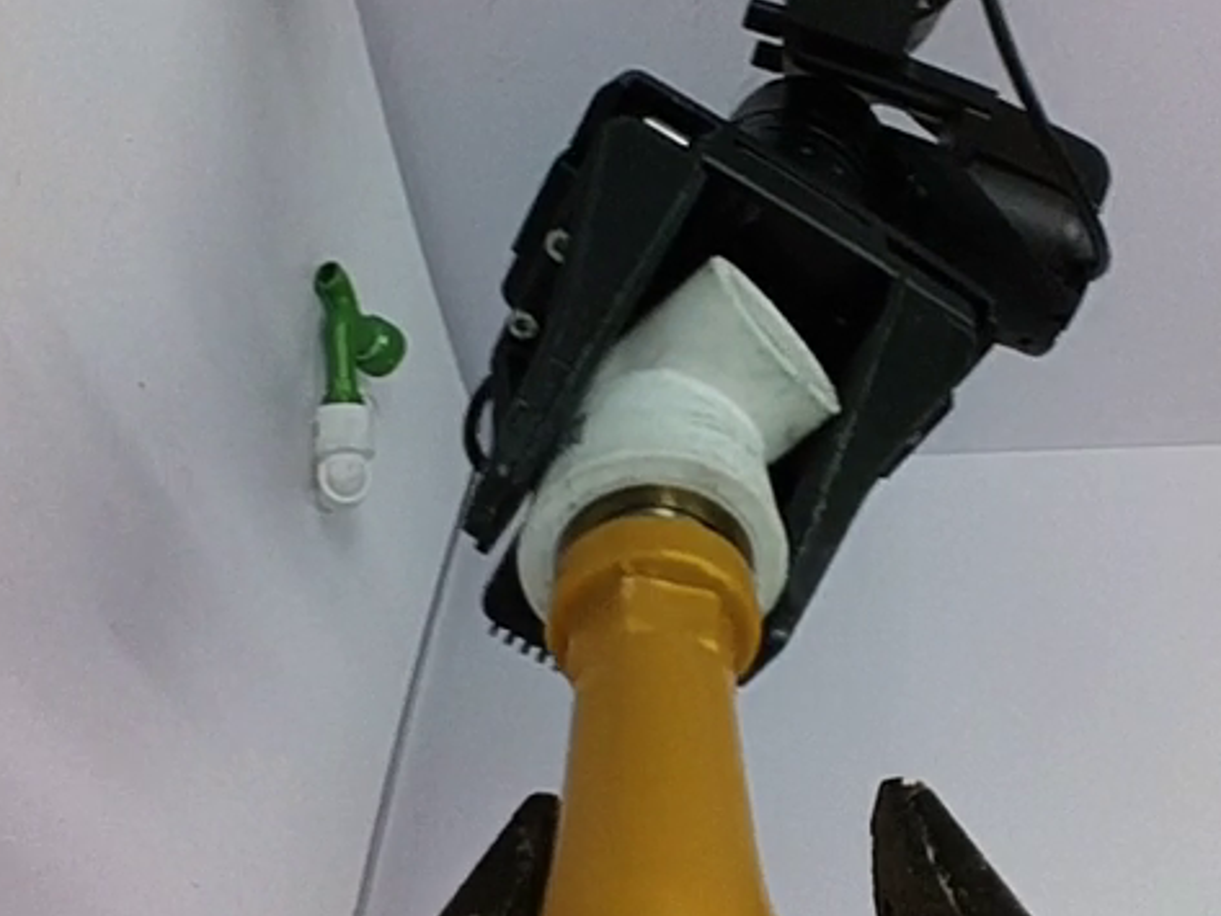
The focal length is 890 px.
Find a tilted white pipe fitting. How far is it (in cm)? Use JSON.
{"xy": [695, 411], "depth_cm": 12.4}
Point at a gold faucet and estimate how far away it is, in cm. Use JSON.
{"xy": [651, 796], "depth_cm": 7.4}
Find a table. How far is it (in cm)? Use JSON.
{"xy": [176, 587], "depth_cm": 37.3}
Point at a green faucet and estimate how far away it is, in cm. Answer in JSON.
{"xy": [342, 336], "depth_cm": 52.6}
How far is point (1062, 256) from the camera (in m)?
0.24
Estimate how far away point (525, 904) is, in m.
0.07
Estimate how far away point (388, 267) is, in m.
0.65
